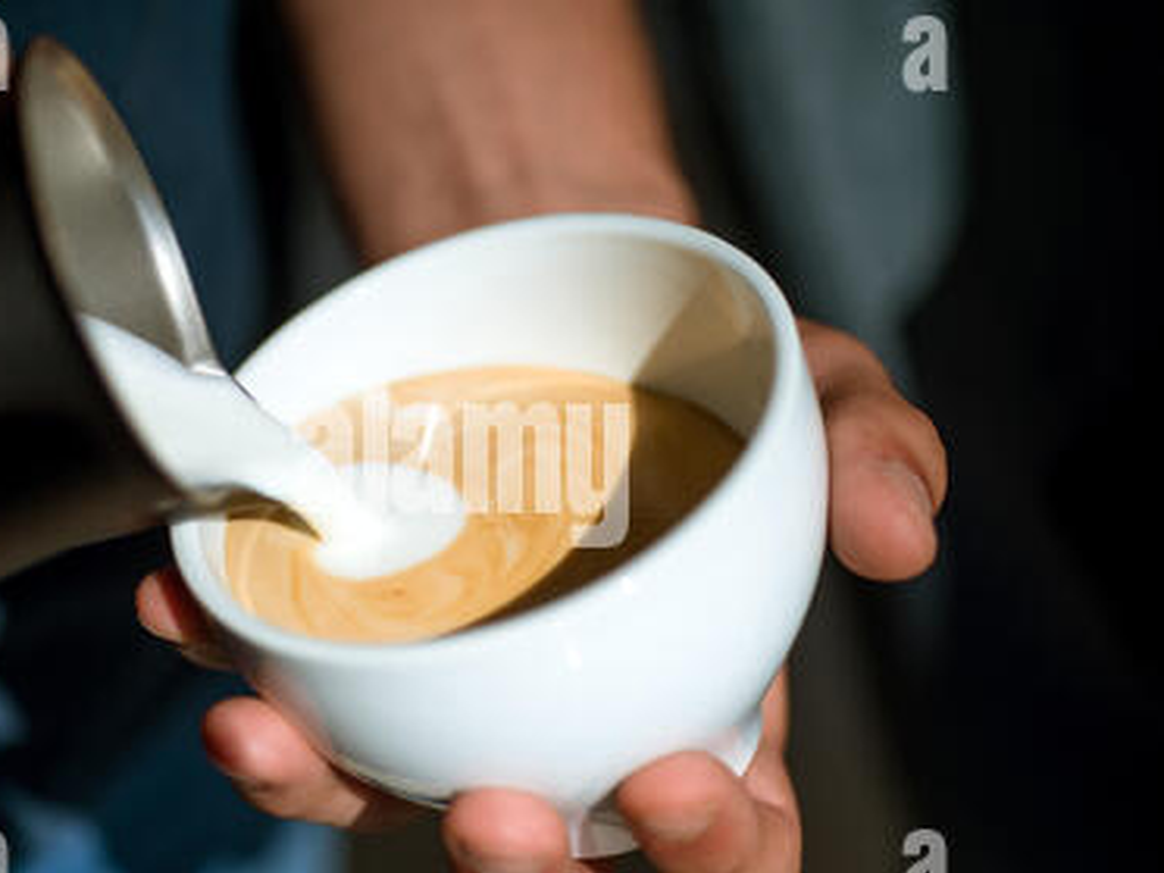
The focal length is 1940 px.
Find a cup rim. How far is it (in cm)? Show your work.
Position in the image: (580, 596)
Edge pixels: (236, 633), (774, 283)
Size in the image = sqrt((774 - 236)^2 + (633 - 283)^2) = 642 px
Physical size ≈ 10.1 cm
Distance from the camera = focal length * physical size / size in the image = 1940 * 10.1 / 642 = 30.5 cm
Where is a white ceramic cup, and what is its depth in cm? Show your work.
Position in the image: (617, 624)
Edge pixels: (474, 786), (655, 223)
Size in the image = sqrt((655 - 474)^2 + (786 - 223)^2) = 591 px
Physical size ≈ 9.2 cm
Distance from the camera = focal length * physical size / size in the image = 1940 * 9.2 / 591 = 30.2 cm
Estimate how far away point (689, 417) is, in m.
0.363
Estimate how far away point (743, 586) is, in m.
0.292
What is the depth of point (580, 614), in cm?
28.0
